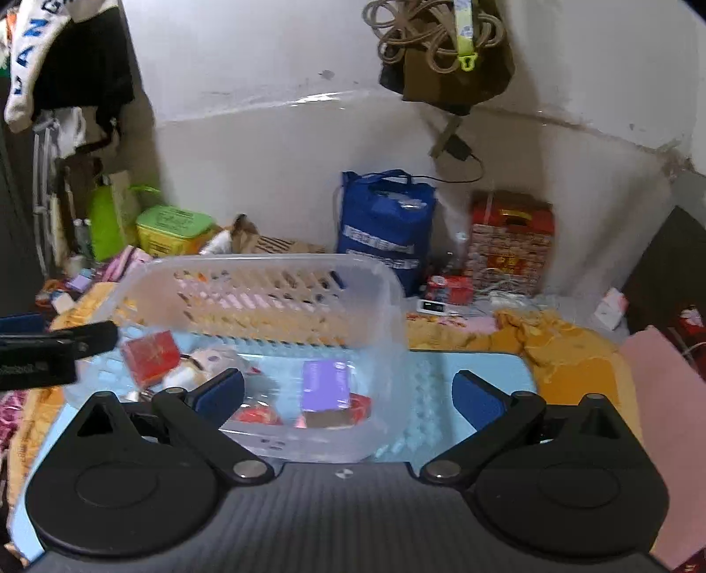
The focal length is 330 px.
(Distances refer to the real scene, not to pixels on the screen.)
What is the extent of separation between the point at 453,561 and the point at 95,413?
88 mm

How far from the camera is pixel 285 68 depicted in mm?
738

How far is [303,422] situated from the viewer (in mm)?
254

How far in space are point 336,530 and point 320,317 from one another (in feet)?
0.999

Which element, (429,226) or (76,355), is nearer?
(76,355)

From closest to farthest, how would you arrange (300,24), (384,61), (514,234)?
1. (384,61)
2. (300,24)
3. (514,234)

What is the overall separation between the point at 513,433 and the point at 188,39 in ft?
3.778

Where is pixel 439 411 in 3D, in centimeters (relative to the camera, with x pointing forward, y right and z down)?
(31.4, 9.3, 12.0)

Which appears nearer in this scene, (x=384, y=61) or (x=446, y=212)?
(x=384, y=61)

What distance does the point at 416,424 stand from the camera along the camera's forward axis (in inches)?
11.95

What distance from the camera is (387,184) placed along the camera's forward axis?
85.4 cm

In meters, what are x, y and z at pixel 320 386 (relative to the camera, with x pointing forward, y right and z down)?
(0.254, -0.023, 0.073)

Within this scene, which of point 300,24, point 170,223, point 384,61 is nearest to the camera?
point 384,61

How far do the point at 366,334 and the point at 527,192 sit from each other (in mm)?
768

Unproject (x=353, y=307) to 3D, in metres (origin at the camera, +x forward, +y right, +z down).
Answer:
(0.332, 0.005, 0.013)

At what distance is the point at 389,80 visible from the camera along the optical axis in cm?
57.1

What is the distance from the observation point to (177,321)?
356 mm

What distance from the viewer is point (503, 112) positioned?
704mm

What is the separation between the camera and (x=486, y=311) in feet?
2.953

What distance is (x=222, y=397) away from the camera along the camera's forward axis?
0.103 meters

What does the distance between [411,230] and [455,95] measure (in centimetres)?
35.7

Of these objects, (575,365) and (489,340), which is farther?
(489,340)

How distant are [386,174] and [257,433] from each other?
0.817 metres
